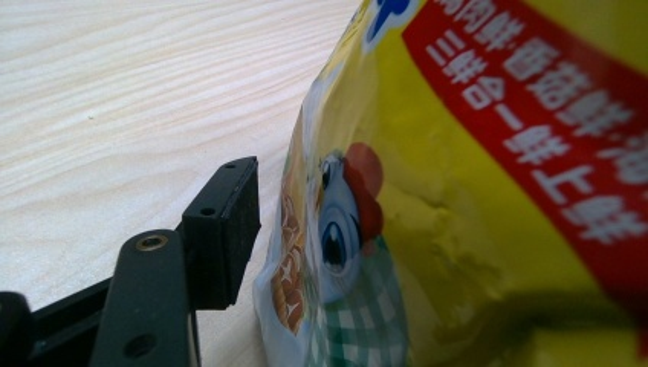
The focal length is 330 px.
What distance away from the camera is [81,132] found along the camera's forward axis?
0.507ft

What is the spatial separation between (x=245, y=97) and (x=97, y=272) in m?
0.126

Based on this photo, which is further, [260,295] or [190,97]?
[190,97]

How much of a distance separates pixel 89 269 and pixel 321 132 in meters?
0.107

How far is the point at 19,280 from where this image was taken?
112 millimetres

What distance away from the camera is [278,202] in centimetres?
11.8

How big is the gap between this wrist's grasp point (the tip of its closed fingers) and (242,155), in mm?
85

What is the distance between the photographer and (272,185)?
0.557 feet

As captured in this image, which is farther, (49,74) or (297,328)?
(49,74)

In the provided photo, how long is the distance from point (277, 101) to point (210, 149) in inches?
2.40

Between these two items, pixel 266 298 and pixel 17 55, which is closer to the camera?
pixel 266 298

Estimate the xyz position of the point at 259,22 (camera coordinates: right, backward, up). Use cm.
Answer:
(-5.3, -26.8, 13.1)

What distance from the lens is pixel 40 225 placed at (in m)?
0.124

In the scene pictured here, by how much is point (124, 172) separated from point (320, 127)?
11.8 cm

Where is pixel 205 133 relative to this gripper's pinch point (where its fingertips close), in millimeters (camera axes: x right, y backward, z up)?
(-73, -66, 29)

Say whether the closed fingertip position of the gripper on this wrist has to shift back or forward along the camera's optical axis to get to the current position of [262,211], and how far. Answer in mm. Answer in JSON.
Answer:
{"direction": "forward", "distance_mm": 47}

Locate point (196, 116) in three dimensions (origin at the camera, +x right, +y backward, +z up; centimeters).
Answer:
(-7.1, -18.3, 3.7)

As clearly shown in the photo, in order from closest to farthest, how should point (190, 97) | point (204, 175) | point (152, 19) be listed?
point (204, 175)
point (190, 97)
point (152, 19)

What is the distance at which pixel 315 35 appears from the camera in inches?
11.16

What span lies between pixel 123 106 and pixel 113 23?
7.9 cm

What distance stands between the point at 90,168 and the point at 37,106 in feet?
0.153

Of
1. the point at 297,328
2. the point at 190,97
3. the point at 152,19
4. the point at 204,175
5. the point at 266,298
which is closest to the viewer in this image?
the point at 297,328

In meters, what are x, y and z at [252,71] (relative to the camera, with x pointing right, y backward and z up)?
(-0.048, -0.225, 0.077)

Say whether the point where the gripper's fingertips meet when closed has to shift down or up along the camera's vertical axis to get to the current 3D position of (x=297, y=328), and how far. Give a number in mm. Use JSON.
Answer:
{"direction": "down", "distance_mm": 36}

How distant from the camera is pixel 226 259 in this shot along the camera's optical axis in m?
0.073

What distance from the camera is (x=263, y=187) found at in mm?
167

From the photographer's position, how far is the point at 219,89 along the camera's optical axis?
203mm
